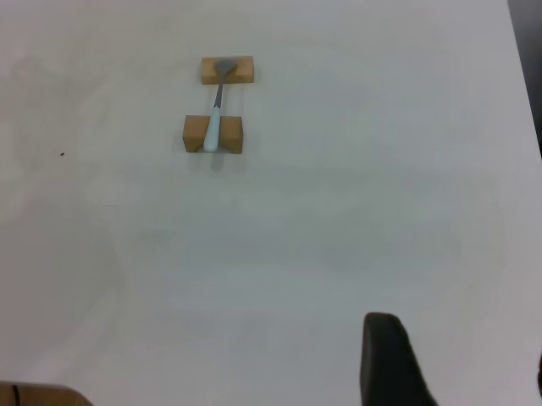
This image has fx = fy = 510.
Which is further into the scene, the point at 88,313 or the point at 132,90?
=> The point at 132,90 is the farther one.
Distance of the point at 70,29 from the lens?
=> About 26.7 inches from the camera.
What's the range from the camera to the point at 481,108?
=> Maybe 23.4 inches.
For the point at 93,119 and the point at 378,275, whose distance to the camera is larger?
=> The point at 93,119, I'd say.
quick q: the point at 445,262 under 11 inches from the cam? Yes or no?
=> no
